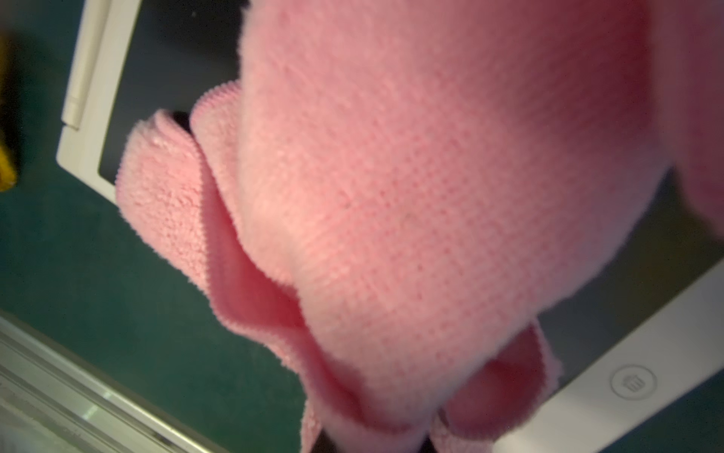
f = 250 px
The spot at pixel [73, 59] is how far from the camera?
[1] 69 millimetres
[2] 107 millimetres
[2] 107 millimetres
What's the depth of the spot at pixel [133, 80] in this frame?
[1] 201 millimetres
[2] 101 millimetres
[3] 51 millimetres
[2] 101 millimetres
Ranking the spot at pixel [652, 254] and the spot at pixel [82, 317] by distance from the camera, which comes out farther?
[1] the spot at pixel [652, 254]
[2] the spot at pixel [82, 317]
[2] the spot at pixel [82, 317]
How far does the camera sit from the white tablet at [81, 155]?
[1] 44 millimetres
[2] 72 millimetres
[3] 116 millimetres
[3] 116 millimetres
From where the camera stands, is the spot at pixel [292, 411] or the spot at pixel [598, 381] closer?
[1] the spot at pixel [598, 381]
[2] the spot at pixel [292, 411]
[1] the spot at pixel [598, 381]
